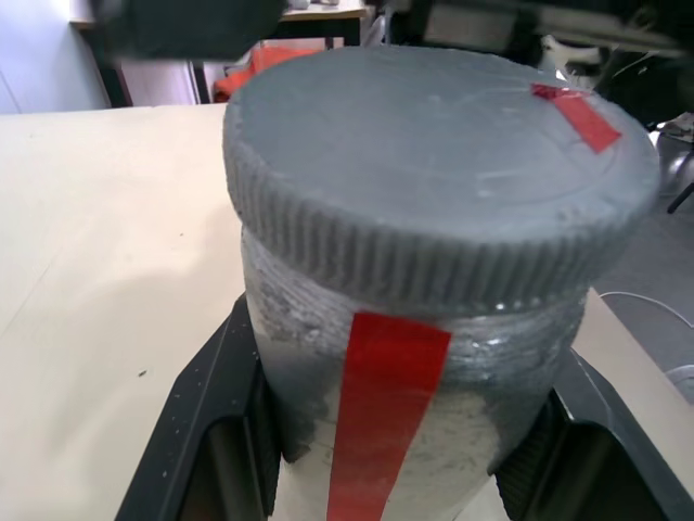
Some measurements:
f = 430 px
Distance of the spot at [374, 469] relative to the spot at [539, 443]? Measure in inches. -> 1 in.
Identify whichever of the spot at [616, 322] and the jar at [434, 435] lies farther from the camera. -> The spot at [616, 322].
What depth does the camera see the spot at [78, 421] at? Measure in inches. -> 8 in.
So how far is the spot at [281, 431] from the jar at [434, 435]? Measure in inches. -> 1 in.
What is the depth value of the spot at [281, 431]? Measure in inches. -> 3 in.
distance from camera to the spot at [316, 396]? Measure in inches. -> 2 in.
